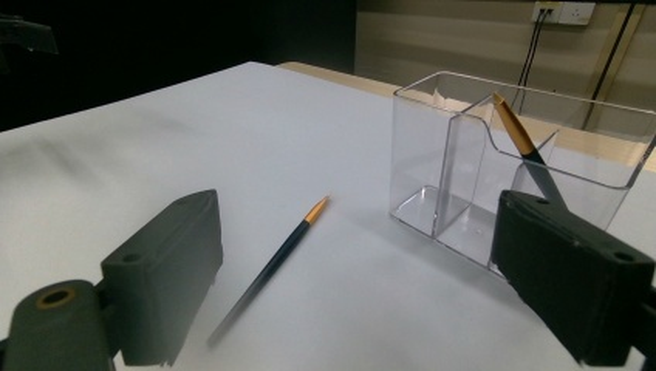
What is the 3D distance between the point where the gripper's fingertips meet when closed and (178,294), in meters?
0.061

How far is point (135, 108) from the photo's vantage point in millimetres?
496

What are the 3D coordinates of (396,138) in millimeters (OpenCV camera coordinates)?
(47, -31, 228)

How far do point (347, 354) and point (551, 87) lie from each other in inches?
57.26

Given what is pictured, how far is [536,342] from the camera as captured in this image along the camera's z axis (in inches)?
6.92

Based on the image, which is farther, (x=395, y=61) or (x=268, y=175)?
(x=395, y=61)

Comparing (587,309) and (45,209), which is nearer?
(587,309)

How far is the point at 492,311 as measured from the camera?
0.632 feet

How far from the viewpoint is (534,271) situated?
0.082 m

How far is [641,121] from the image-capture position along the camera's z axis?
17.1cm

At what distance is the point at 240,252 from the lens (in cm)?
24.5

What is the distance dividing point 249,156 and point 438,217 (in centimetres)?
21.2

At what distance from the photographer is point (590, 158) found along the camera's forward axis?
19.5 cm

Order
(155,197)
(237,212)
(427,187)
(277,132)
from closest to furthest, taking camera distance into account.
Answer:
1. (427,187)
2. (237,212)
3. (155,197)
4. (277,132)

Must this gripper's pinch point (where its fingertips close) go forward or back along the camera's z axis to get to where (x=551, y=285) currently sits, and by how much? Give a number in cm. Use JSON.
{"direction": "back", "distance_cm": 3.6}

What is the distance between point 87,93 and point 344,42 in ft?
3.090

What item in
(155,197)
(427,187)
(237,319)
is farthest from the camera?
(155,197)

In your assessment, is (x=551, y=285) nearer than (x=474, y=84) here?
Yes

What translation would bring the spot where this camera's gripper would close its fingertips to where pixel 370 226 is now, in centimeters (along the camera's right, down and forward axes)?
(2.4, 2.6, 14.7)

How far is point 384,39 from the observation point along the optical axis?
5.485 ft

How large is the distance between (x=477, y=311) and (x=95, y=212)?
0.314 meters

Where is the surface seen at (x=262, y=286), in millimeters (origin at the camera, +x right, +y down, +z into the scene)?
(-42, 66, 218)

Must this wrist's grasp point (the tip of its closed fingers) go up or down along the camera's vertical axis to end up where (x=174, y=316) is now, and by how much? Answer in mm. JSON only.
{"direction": "down", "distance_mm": 19}

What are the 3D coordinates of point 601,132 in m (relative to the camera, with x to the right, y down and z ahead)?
(0.153, -0.029, 0.186)

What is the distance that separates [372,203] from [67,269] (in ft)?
0.769

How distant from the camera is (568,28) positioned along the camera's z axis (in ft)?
3.775

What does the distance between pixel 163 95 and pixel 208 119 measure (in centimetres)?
15.3
